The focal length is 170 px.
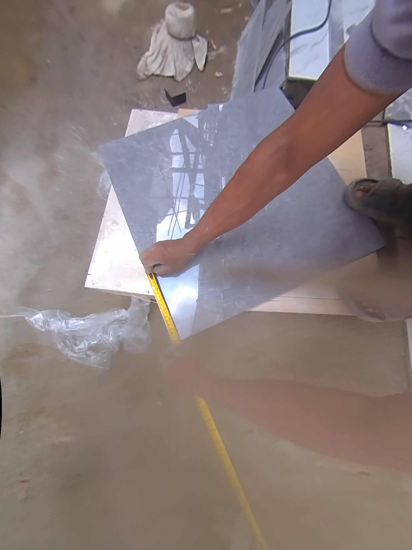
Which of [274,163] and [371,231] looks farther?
[371,231]

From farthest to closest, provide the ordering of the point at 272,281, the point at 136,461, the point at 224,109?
the point at 224,109, the point at 136,461, the point at 272,281

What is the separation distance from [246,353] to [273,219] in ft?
1.27

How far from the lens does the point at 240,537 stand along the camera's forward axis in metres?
0.45

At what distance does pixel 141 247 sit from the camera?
44.7 cm

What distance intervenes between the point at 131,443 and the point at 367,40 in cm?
90.3

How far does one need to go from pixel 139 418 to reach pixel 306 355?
54.8cm

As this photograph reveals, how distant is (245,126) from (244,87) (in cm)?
42.6

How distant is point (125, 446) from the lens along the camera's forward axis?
0.53 meters

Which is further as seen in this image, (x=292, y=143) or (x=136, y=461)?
(x=136, y=461)

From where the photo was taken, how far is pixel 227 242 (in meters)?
0.45

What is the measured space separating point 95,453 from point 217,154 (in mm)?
967

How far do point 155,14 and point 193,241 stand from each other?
1885mm

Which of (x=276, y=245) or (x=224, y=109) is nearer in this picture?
(x=276, y=245)

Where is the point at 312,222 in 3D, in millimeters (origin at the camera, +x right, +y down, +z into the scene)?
(282, -140, 461)

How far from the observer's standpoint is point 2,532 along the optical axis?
0.50 metres

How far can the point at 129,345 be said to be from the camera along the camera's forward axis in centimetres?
59.2

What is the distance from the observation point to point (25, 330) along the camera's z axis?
60.6 centimetres

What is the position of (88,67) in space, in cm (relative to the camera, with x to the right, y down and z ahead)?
(-59.3, -104.4, 87.8)

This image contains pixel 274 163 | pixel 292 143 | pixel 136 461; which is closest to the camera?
pixel 292 143

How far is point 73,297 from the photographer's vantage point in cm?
63.0

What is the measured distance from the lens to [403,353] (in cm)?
40.6

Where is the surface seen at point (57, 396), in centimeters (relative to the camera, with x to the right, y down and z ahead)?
(-47.8, 39.1, 56.0)
